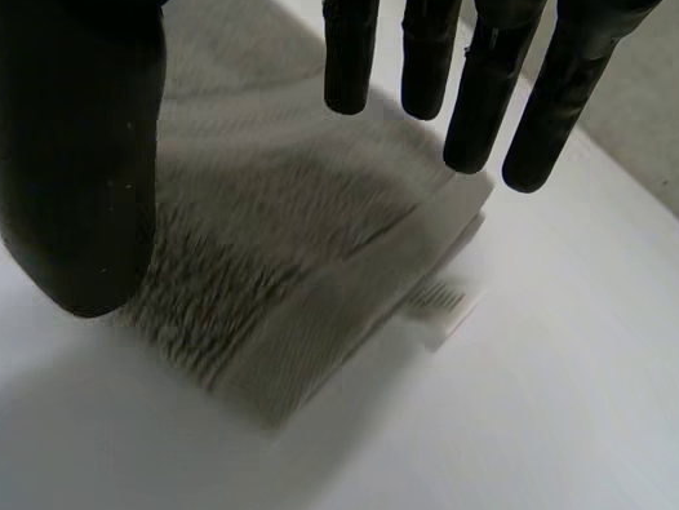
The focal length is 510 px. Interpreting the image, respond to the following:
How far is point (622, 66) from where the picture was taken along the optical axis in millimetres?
549

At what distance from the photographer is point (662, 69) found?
1.738ft

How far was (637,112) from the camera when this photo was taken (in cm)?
55.5

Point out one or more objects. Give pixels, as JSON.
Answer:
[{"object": "white tag", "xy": [445, 304]}]

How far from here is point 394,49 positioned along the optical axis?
0.446m

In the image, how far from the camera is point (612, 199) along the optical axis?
1.553ft
